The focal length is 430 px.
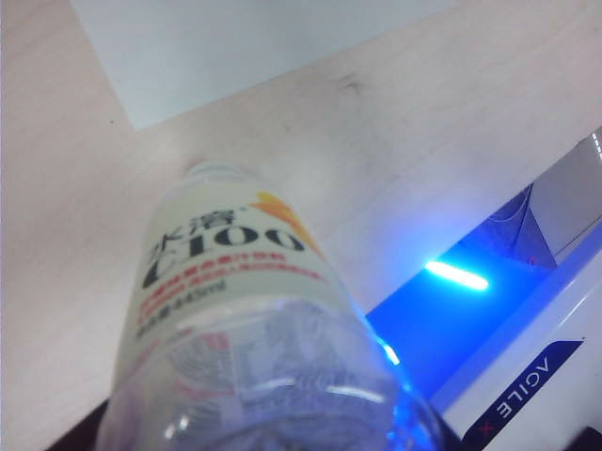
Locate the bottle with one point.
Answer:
[234, 310]

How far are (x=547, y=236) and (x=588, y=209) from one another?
0.170 metres

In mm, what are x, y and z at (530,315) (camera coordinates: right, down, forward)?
(188, 75, 364)

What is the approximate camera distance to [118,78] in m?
0.225

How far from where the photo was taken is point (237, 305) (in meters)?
0.100

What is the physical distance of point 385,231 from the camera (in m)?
0.292

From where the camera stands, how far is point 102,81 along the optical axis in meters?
0.224

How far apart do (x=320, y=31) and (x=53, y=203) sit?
0.177 m

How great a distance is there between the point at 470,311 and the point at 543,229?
1.081 metres

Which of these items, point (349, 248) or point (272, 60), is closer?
point (272, 60)

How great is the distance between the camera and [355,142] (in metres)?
0.272

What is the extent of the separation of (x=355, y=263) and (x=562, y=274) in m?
0.207

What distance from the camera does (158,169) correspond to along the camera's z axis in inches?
9.49

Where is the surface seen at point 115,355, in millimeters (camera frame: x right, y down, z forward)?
(-116, 77, 257)

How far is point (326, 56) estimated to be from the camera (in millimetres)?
255

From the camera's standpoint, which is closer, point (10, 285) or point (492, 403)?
point (10, 285)

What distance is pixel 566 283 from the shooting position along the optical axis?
364 millimetres

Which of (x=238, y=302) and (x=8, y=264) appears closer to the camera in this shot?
(x=238, y=302)

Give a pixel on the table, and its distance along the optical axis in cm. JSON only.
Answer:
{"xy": [451, 140], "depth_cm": 29.1}
